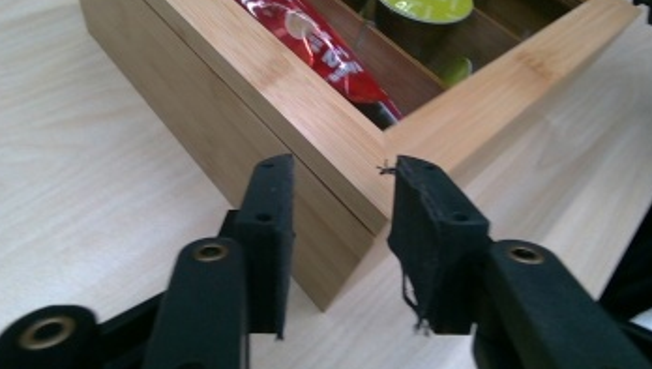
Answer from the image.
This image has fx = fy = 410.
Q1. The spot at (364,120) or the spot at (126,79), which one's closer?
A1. The spot at (364,120).

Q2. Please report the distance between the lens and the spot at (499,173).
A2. About 10 inches.

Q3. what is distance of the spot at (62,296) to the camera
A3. About 7 inches.

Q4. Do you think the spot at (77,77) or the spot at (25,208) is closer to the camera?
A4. The spot at (25,208).

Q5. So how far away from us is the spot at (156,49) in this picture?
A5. About 7 inches.

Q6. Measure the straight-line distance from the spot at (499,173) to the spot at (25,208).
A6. About 10 inches.

